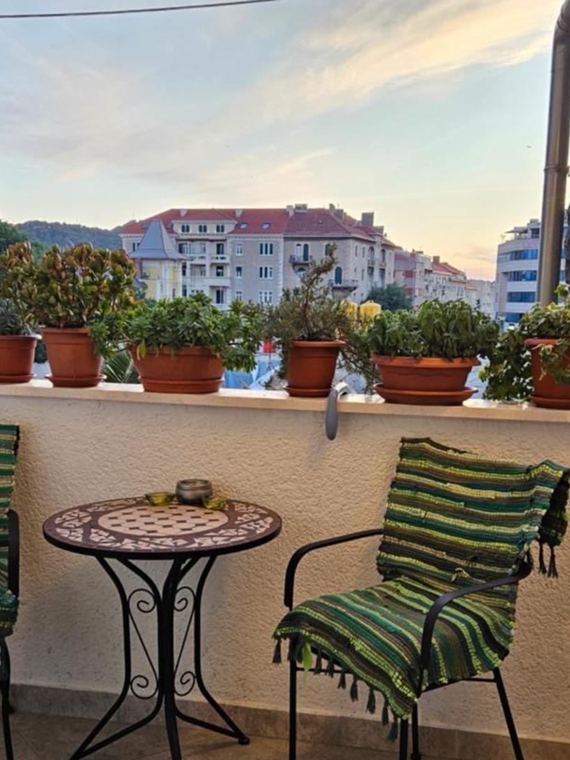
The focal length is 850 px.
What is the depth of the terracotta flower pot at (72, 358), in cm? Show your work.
Edge pixels: (72, 328), (72, 388)
Physical size ≈ 19.7 cm
Apparent size = 388 - 328 = 60 px
Depth = focal length · physical size / apparent size = 850 · 19.7 / 60 = 279.1 cm
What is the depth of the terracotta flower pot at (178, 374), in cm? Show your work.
Edge pixels: (137, 373), (224, 369)
Physical size ≈ 27.6 cm
Apparent size = √((224 - 137)² + (373 - 369)²) = 87 px
Depth = focal length · physical size / apparent size = 850 · 27.6 / 87 = 269.7 cm
